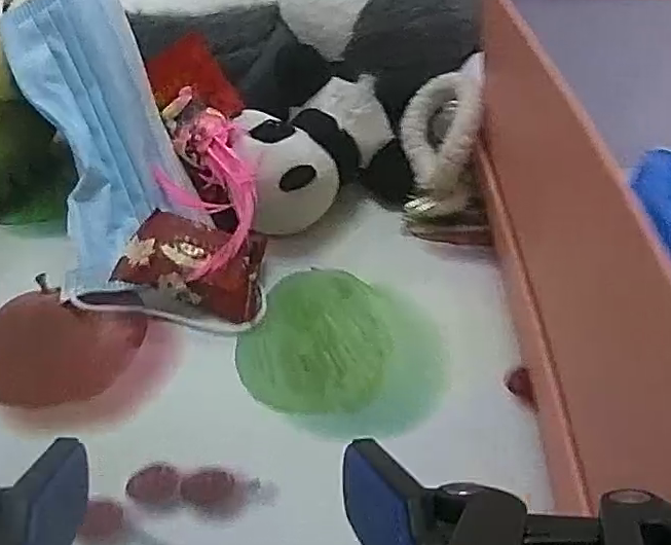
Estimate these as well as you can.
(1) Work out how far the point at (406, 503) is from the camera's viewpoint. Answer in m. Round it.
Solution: It's about 0.10 m away.
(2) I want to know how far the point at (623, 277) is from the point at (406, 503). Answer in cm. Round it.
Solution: About 12 cm, straight-line.
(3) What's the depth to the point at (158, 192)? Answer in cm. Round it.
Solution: About 37 cm.
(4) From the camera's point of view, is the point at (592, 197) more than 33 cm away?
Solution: No
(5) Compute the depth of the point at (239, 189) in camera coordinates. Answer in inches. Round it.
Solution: I'd say 14 in.
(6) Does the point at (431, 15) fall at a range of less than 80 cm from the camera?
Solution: Yes
